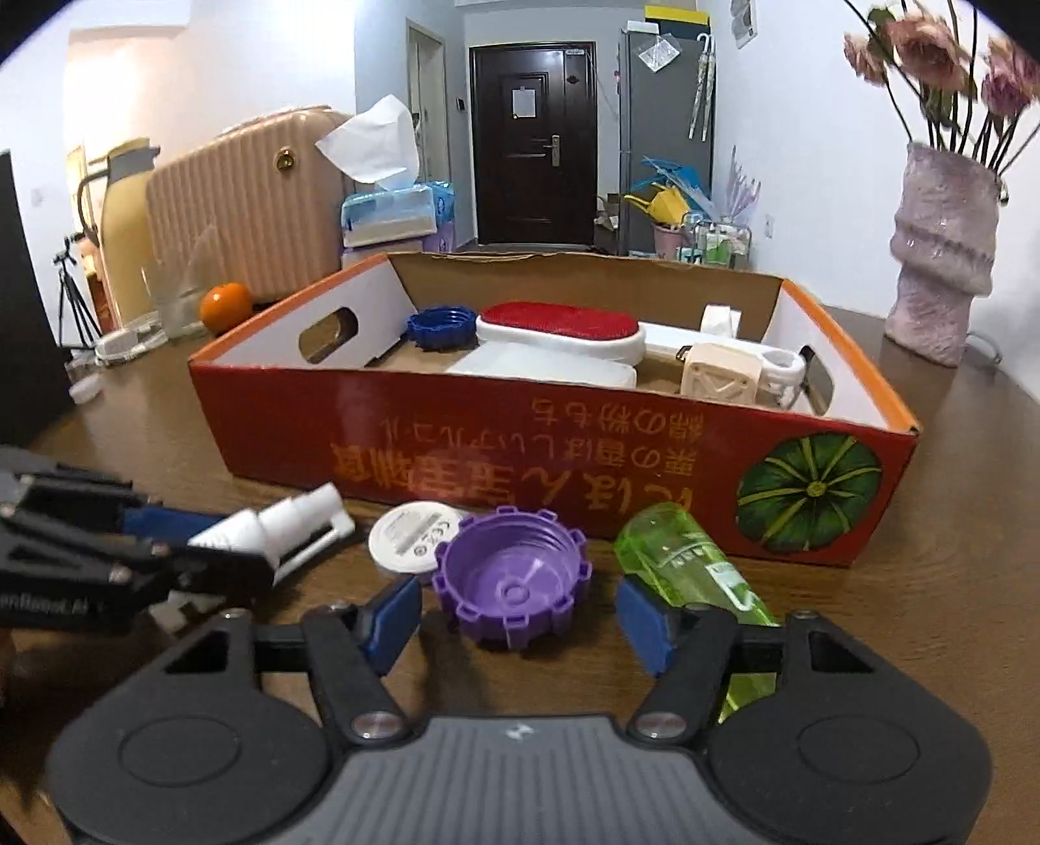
The distance between the lens and the orange at [225, 306] is 43.1 centimetres.
The green bottle at [689, 569] has a depth from the camera of 14.2 centimetres.
The breadth of the purple cap at [514, 585] is about 5.2 centimetres.
The distance of the pink suitcase at [254, 208] from the green bottle at [689, 569] is about 55.8 centimetres.
